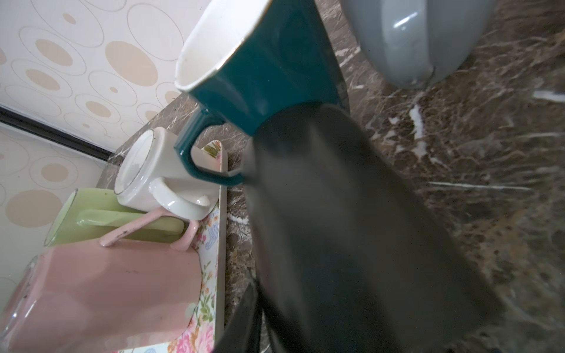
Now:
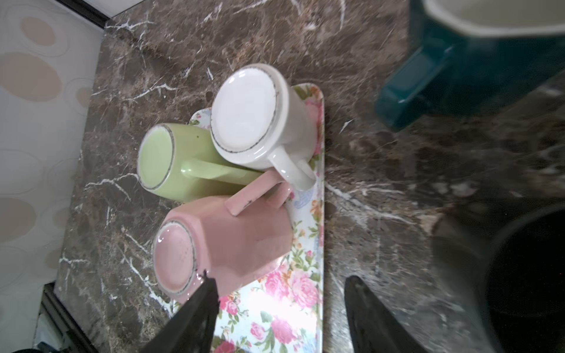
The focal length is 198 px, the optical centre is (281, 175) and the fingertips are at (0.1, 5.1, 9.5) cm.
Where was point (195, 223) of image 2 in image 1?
[48, 253]
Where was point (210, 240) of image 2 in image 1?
[53, 266]
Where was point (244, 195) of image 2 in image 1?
[122, 228]
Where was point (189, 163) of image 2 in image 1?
[84, 213]
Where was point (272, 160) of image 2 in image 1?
[152, 193]
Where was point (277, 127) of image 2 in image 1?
[151, 162]
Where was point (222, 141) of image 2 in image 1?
[118, 189]
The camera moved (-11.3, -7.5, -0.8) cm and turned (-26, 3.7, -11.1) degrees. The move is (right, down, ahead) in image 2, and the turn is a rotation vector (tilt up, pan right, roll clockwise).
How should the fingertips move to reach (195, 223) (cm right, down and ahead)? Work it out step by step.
Match in image 1: (48, 253)
Lens distortion: small
Without the rotation = (48, 253) rotated by (26, -3.7, 11.1) degrees = (18, 113)
Shift in x = 18 - 195 = -177 px
Pixels from centre = 18 - 281 = -263 px
Depth = (focal length * move right - pixels from centre * move ahead) / shift = (198 * (-11.3) - (-263) * (-0.8)) / (-177) = (-2237.4 - 210.4) / (-177) = -2447.8 / (-177) = 13.8 cm
Right of the camera: about -6.0 cm
Down from the camera: about 3.1 cm
Offset = (right, down, depth) - fingertips = (-6.0, 3.1, 13.8) - (0.1, 5.1, 9.5) = (-6.1, -2.0, 4.3) cm
Would the fingertips close on that exact spot? no
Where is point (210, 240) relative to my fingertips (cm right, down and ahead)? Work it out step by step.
Match in image 1: (53, 266)
Lens distortion: small
Without the rotation = (53, 266) rotated by (26, -3.7, 11.1) degrees = (29, 127)
Shift in x = 29 - 210 = -181 px
Pixels from centre = 29 - 281 = -252 px
Depth = (focal length * move right - pixels from centre * move ahead) / shift = (198 * (-11.3) - (-252) * (-0.8)) / (-181) = (-2237.4 - 201.6) / (-181) = -2439 / (-181) = 13.5 cm
Right of the camera: about -4.8 cm
Down from the camera: about 4.2 cm
Offset = (right, down, depth) - fingertips = (-4.8, 4.2, 13.5) - (0.1, 5.1, 9.5) = (-4.9, -0.9, 4.0) cm
Would the fingertips close on that exact spot? no
